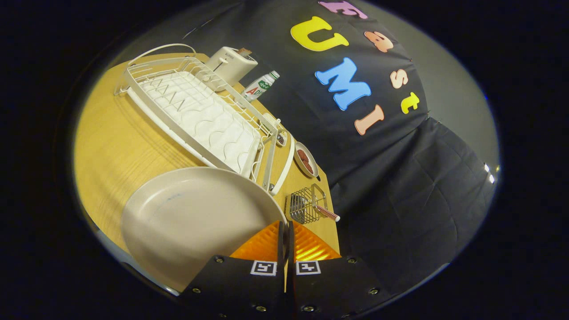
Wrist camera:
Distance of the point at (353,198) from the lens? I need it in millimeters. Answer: Somewhere near 1055 millimeters.
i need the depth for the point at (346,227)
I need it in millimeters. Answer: Its depth is about 946 millimeters.
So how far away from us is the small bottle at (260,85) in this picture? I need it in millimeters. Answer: Roughly 386 millimeters.
